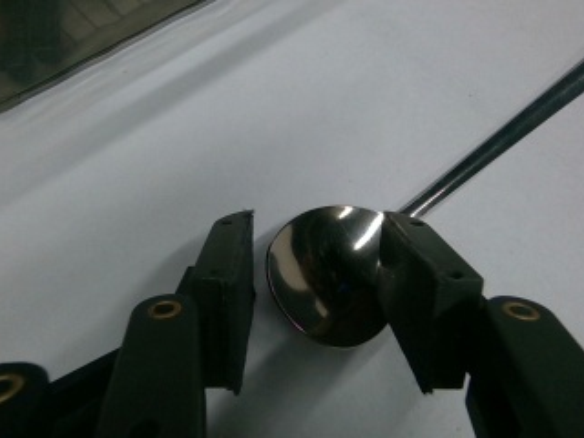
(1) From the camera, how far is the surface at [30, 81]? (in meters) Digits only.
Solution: 0.123
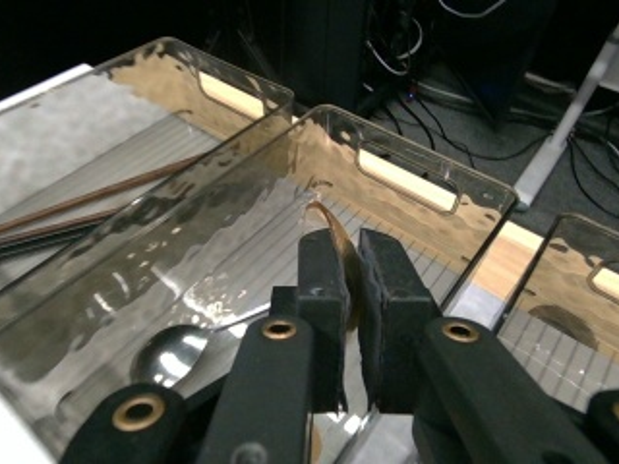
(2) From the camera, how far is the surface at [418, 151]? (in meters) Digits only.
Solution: 0.283
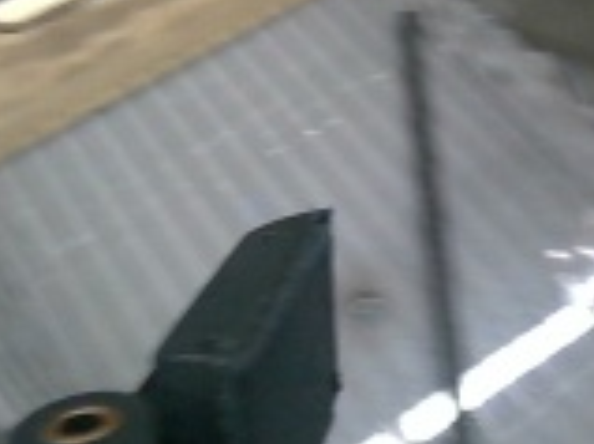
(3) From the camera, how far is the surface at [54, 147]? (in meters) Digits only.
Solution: 0.274
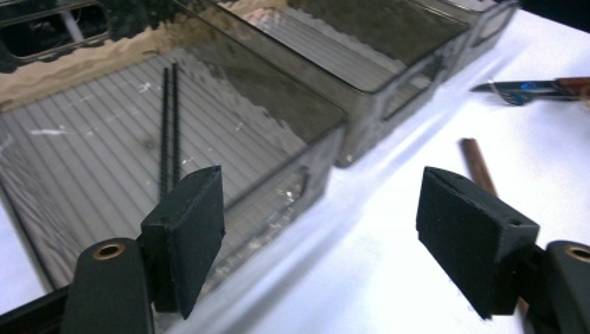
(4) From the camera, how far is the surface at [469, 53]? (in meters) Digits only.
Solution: 0.329
